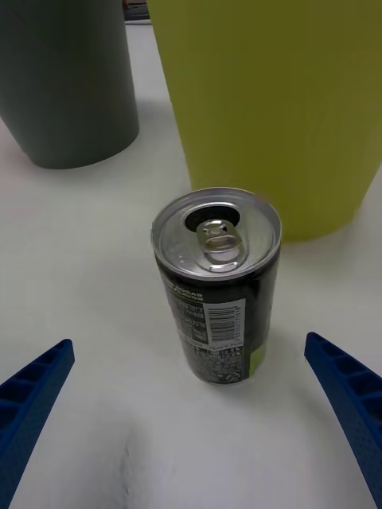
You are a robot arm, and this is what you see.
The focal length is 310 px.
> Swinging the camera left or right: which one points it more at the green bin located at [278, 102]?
Right
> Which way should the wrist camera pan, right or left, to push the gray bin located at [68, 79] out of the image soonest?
Right
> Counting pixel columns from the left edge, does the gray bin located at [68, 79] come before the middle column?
Yes
